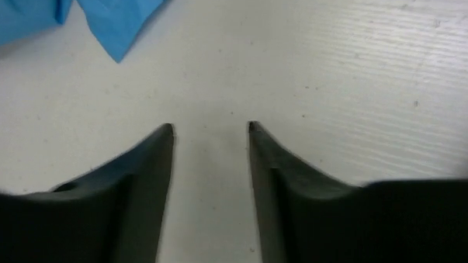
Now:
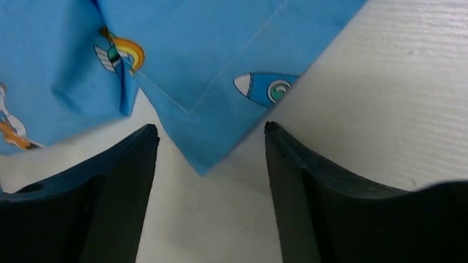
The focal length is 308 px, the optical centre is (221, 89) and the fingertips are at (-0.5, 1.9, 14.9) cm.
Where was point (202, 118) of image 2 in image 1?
[116, 12]
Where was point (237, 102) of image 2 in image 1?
out of view
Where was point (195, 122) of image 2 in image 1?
[114, 17]
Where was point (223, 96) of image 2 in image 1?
out of view
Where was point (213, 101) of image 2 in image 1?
out of view
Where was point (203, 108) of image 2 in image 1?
[118, 3]
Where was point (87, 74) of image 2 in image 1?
out of view
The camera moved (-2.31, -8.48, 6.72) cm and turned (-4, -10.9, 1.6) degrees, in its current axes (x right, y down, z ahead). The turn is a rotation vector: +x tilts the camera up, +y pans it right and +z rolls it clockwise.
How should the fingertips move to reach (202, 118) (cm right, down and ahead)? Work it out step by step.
Match in image 1: (116, 12)
Lens distortion: small
With the camera's turn undone = (116, 12) rotated by (4, 10.9, -1.6) degrees = (174, -5)
Shift in y = -5 − 118 = -123 px
Pixels from centre = -5 − 89 = -94 px
Depth = (focal length × move down − pixels from centre × move ahead) / shift = (308 × (-8.48) − (-94) × 6.72) / (-123) = (-2611.84 − (-631.68)) / (-123) = -1980.16 / (-123) = 16.1 cm
Right of the camera = (x − centre x) × depth / focal length = (202 − 221) × 16.1 / 308 = -1.0 cm
Down from the camera = (y − centre y) × depth / focal length = (118 − 89) × 16.1 / 308 = 1.5 cm
Offset = (right, down, depth) − fingertips = (-1.0, 1.5, 16.1) − (-0.5, 1.9, 14.9) = (-0.5, -0.4, 1.2) cm
If I closed now, would that point be between the fingertips? maybe
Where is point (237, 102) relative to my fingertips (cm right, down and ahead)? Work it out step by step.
Match in image 1: out of view, so can't triangulate
Depth by eye ≈ 15.2 cm
Right of the camera = (x − centre x) × depth / focal length = (237 − 221) × 15.2 / 308 = 0.8 cm
Down from the camera = (y − centre y) × depth / focal length = (102 − 89) × 15.2 / 308 = 0.6 cm
Offset = (right, down, depth) − fingertips = (0.8, 0.6, 15.2) − (-0.5, 1.9, 14.9) = (1.3, -1.3, 0.3) cm
If I closed now, would that point be between the fingertips? maybe
